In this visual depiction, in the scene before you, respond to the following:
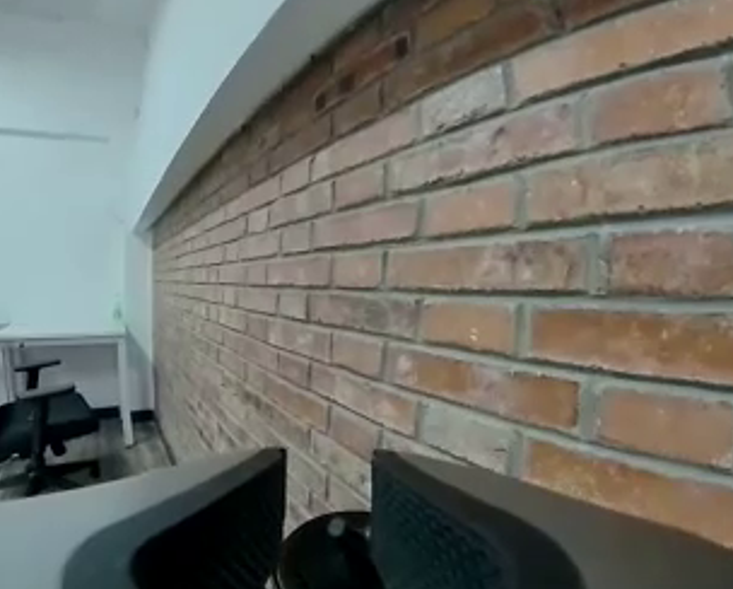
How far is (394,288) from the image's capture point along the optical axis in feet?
1.432

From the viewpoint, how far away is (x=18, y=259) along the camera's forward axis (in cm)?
173.8

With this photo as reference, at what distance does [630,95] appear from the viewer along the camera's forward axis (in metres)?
0.225

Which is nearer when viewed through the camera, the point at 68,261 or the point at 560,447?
the point at 560,447

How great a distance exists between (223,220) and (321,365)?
598mm

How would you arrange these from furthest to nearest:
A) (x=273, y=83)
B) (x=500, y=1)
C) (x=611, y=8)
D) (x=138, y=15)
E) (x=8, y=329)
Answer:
(x=138, y=15) → (x=8, y=329) → (x=273, y=83) → (x=500, y=1) → (x=611, y=8)

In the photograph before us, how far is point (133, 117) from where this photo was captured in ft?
7.262

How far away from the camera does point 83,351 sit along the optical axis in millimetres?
1940

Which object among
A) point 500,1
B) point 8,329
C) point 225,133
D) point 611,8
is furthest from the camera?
point 8,329

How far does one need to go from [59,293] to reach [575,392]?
2726 mm

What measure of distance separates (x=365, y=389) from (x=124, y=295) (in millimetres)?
2364

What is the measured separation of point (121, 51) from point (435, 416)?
325.2 cm

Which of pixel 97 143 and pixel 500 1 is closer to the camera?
pixel 500 1

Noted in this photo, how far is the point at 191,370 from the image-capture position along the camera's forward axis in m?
1.272

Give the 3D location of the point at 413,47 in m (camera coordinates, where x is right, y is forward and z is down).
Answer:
(0.062, 0.395, -0.303)

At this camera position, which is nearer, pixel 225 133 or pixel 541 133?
pixel 541 133

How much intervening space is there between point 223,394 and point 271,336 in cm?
39.1

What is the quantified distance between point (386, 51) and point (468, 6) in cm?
13.5

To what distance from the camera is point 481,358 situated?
1.123 feet

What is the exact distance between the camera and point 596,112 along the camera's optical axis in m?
0.248

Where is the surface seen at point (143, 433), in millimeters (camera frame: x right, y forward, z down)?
(-1462, 2071, 935)

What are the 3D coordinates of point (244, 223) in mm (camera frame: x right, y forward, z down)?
(-287, 818, -169)

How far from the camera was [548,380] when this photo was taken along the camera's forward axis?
0.289 meters
